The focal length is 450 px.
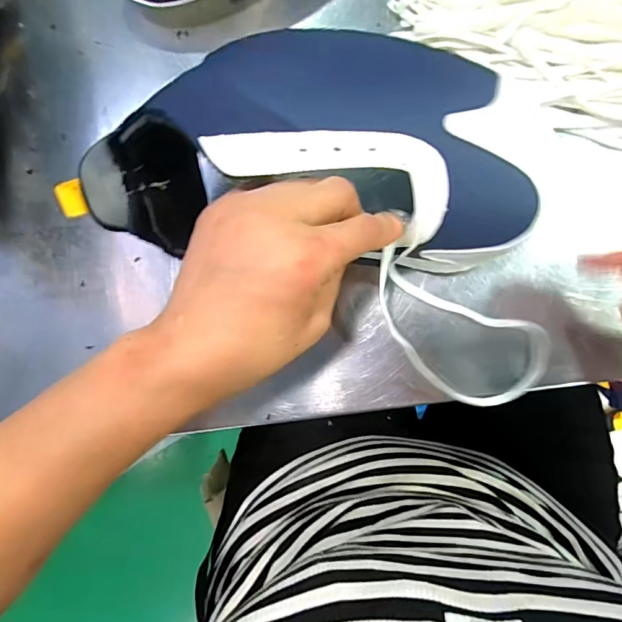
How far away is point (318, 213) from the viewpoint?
201mm

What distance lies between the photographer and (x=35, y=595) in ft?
1.941

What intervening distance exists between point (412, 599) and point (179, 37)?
38.1 centimetres

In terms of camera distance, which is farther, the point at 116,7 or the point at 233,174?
the point at 116,7

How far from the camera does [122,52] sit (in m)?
0.343

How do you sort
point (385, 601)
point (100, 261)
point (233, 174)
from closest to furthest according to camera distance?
1. point (385, 601)
2. point (233, 174)
3. point (100, 261)

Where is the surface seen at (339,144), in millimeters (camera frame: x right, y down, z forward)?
(14, -81, 216)

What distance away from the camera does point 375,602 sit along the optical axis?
0.163 m

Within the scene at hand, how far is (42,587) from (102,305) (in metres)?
0.498

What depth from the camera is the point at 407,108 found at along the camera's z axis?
227 mm

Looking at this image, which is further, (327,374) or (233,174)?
(327,374)

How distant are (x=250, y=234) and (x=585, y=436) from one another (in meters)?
0.451

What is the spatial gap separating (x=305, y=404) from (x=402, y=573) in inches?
6.27

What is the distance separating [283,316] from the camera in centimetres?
19.1

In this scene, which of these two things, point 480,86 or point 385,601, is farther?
point 480,86

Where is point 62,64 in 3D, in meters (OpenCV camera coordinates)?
(-0.194, -0.193, 0.349)

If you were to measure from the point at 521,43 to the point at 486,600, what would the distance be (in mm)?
317

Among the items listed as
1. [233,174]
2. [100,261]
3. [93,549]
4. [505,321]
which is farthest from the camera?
[93,549]

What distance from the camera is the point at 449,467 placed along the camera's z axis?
0.353 meters

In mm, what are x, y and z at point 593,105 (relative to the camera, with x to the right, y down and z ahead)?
(182, -132, 288)

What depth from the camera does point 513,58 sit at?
29.5 cm

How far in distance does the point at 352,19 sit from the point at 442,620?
13.72 inches

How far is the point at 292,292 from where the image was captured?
0.612 ft
